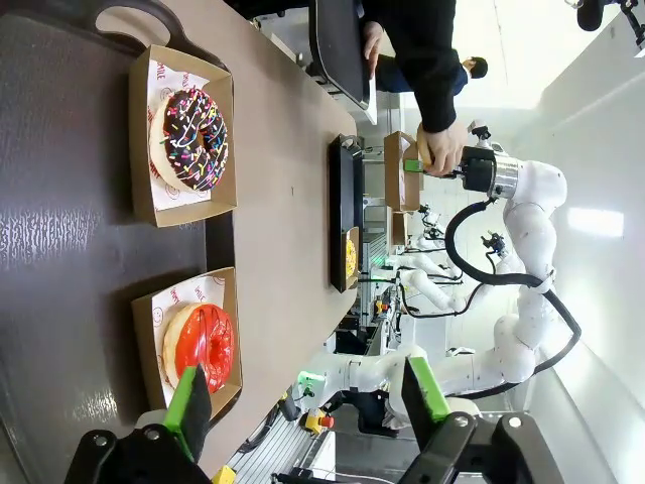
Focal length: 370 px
please estimate depth for the red donut @ (204, 346)
Answer: 0.318 meters
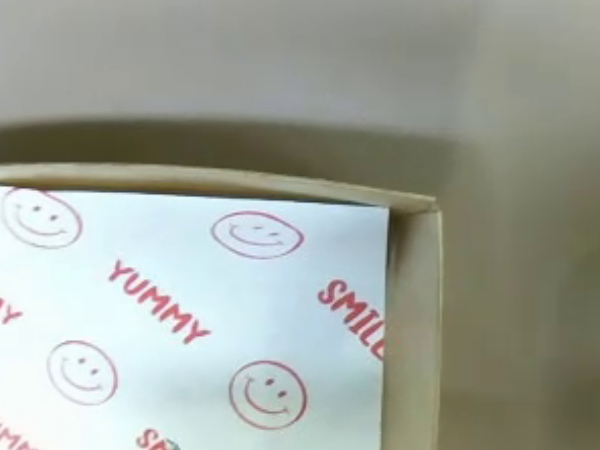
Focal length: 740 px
please estimate depth for the spot at pixel (526, 438)
Answer: 0.153 meters
